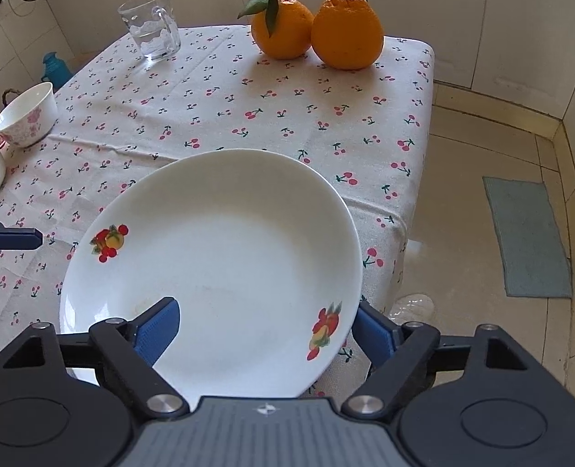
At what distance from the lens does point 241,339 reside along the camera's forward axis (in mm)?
175

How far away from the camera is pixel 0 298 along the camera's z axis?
237 millimetres

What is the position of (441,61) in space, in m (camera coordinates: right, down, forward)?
(0.529, -0.573, 0.961)

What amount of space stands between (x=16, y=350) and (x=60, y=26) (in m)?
2.168

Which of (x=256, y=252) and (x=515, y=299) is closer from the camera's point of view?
(x=256, y=252)

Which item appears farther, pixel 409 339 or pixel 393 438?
pixel 409 339

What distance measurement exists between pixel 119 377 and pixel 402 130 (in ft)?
0.961

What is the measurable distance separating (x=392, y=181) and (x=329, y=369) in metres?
0.152

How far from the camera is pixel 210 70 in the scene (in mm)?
389

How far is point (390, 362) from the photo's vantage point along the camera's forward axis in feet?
0.247

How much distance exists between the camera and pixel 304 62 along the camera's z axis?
1.224ft

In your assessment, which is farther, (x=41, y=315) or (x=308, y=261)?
(x=41, y=315)

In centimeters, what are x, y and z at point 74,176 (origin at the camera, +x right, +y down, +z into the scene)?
(-23.1, -6.2, 31.5)

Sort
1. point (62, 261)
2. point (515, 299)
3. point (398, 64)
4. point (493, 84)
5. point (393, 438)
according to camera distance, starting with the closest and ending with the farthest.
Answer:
point (393, 438)
point (62, 261)
point (398, 64)
point (515, 299)
point (493, 84)

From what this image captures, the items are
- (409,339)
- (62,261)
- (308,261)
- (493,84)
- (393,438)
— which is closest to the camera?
(393,438)

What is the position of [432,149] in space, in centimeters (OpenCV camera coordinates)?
(47.0, -26.5, 100.3)

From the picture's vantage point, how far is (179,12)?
3.772 feet

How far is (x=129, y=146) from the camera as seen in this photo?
1.065 ft

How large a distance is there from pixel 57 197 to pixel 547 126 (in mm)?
1405

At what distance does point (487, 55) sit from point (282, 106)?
3.140 ft

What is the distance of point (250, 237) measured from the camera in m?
0.209

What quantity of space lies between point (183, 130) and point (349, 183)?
179 mm

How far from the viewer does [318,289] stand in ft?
0.562
